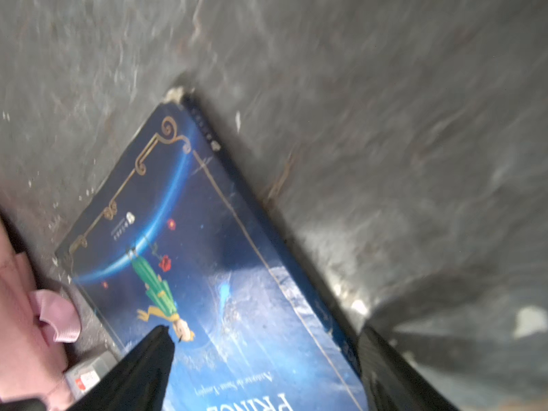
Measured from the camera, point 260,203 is 10.0 cm away.
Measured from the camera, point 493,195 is 6.7 cm away.
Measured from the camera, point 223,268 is 10.5 cm away.
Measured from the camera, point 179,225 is 10.9 cm away.
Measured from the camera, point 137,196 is 11.5 cm away.
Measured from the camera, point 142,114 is 11.5 cm away.
